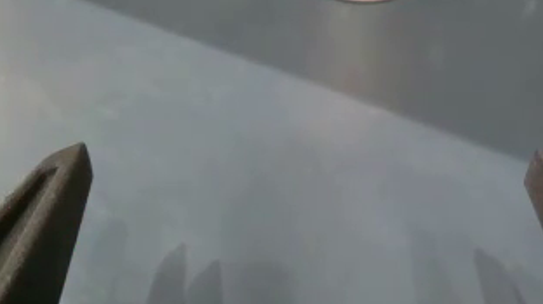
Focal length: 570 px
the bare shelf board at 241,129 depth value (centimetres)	24.0
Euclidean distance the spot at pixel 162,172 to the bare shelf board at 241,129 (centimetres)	3.9
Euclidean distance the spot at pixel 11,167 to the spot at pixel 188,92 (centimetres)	7.9
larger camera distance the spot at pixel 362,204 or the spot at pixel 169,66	spot at pixel 169,66
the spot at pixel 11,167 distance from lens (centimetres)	21.9
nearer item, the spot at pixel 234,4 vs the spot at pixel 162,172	spot at pixel 162,172
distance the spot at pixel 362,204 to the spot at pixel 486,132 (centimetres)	6.9
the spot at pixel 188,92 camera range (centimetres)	25.3
